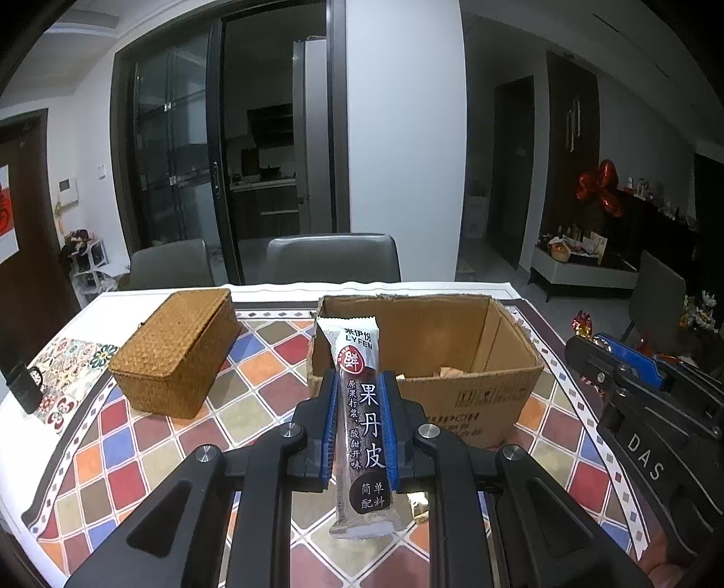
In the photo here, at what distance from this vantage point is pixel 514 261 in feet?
8.737

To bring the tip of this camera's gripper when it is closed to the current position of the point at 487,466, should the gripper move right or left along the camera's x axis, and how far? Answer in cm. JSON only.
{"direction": "right", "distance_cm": 3.6}

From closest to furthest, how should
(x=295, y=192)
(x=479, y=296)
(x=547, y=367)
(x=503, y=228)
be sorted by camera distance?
(x=479, y=296) → (x=547, y=367) → (x=503, y=228) → (x=295, y=192)

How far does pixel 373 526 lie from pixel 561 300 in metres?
2.706

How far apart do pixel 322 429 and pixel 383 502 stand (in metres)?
0.036

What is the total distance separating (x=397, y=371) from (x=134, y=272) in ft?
3.231

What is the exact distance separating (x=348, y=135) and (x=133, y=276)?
1123 mm

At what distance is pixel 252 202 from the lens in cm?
314.3

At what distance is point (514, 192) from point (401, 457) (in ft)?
10.668

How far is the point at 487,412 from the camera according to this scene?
0.253m

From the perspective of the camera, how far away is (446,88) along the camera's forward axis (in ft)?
3.287

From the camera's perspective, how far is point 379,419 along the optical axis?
0.321 ft

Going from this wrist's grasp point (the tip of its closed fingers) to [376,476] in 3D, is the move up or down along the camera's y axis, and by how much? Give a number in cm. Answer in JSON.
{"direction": "down", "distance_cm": 2.4}

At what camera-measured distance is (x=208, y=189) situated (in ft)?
4.544

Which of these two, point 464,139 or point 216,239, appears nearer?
point 464,139

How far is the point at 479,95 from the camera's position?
2.494 m

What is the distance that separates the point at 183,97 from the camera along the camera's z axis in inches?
41.12

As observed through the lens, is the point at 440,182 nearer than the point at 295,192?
Yes

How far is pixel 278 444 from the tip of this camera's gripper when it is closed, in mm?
67

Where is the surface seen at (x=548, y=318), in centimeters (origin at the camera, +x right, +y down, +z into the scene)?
(149.9, 8.5, 183.3)

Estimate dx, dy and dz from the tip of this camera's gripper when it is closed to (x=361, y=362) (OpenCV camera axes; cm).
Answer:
(0.1, -1.2, -1.5)

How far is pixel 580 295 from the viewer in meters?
2.084

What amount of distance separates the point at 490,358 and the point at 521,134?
3013mm

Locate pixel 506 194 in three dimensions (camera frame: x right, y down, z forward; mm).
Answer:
(1721, -1323, 2738)

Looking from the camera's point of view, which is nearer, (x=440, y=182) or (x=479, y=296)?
(x=479, y=296)

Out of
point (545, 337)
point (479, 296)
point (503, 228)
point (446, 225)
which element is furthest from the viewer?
point (503, 228)

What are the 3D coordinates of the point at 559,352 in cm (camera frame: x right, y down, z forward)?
(40.4, 9.1, 45.0)
